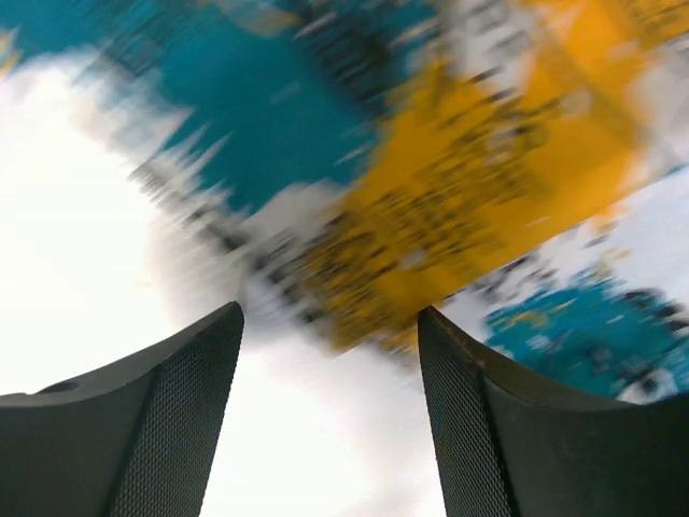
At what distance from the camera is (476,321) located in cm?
15.6

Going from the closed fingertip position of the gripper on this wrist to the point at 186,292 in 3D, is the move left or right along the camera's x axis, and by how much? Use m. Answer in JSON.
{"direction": "left", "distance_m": 0.049}

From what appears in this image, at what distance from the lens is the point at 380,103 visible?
11.4cm

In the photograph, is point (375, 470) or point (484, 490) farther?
point (375, 470)

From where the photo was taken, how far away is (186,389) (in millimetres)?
98

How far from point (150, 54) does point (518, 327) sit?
14.7 centimetres

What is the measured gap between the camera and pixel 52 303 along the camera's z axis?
5.75 inches

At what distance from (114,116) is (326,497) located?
0.646ft

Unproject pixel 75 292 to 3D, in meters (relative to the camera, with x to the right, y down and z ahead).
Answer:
(-0.092, 0.010, 0.144)

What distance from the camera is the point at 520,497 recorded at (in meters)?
0.067

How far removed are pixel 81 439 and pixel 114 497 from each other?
0.019 m

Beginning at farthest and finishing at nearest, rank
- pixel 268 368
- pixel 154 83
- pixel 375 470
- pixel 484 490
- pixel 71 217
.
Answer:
pixel 375 470 > pixel 268 368 > pixel 71 217 > pixel 154 83 > pixel 484 490

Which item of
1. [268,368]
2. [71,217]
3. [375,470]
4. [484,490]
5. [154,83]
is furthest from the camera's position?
[375,470]

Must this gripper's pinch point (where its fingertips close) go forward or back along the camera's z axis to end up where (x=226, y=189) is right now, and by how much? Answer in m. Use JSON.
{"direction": "back", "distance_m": 0.024}

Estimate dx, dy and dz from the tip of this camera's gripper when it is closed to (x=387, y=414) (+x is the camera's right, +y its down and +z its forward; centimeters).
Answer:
(2.5, 4.9, 3.4)

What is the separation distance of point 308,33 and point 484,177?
6.3 cm

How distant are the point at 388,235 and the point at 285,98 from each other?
2.01 inches

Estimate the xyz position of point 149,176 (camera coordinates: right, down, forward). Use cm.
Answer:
(-5.7, -2.5, 12.3)

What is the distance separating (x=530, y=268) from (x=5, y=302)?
0.595 feet

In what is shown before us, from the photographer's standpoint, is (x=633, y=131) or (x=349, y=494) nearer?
(x=633, y=131)

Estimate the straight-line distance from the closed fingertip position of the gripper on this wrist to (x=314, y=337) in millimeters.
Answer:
16

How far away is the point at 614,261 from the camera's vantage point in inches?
5.59

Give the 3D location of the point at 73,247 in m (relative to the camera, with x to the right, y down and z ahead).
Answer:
(-0.087, -0.005, 0.135)

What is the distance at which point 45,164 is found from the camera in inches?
4.75

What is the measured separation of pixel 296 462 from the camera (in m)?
0.199

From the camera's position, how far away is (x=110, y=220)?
0.131 metres

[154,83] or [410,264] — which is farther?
[410,264]
